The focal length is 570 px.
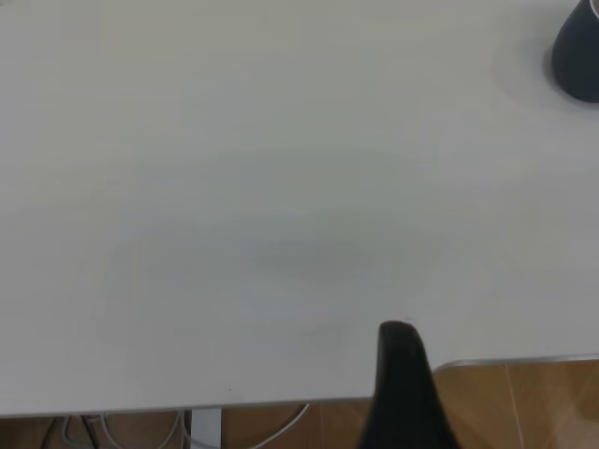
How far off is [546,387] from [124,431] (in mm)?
896

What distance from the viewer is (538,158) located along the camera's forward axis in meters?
0.531

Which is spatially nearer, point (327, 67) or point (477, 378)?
point (327, 67)

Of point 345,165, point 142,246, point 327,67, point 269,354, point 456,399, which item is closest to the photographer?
point 269,354

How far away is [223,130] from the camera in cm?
54.6

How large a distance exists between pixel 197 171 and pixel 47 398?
225 millimetres

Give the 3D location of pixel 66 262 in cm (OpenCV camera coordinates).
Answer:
(-20.3, 2.7, 49.2)

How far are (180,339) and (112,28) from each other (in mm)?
341

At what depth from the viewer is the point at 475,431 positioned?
1220 millimetres

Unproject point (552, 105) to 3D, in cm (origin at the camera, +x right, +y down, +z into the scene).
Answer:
(23.7, -12.1, 55.6)

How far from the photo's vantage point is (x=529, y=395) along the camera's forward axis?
1.252 meters

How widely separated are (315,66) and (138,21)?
0.192 m

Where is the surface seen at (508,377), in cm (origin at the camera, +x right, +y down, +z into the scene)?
(44.3, 32.0, 126.5)

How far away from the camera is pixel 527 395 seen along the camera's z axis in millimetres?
1252

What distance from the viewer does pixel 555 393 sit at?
1.254 metres

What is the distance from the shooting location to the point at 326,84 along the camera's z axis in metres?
0.568

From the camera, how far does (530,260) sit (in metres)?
0.490

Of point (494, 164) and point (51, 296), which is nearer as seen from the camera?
point (51, 296)

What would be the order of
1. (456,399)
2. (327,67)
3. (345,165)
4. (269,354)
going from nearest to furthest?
(269,354) < (345,165) < (327,67) < (456,399)

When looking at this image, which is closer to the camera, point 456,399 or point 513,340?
point 513,340

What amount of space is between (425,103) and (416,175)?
0.081 m

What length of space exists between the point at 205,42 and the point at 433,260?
321mm

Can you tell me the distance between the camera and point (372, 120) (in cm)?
55.0
